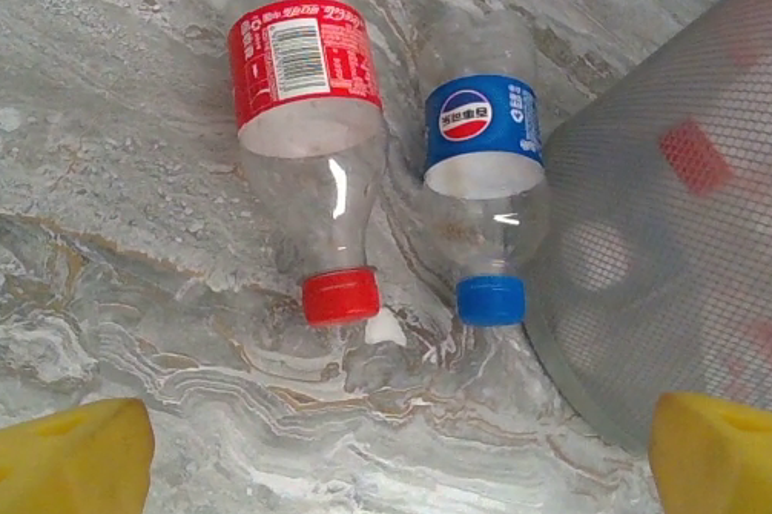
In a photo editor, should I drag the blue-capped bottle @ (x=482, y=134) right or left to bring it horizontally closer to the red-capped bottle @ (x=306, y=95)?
left
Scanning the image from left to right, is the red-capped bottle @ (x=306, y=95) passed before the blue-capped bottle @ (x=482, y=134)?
yes
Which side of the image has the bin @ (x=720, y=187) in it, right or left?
right
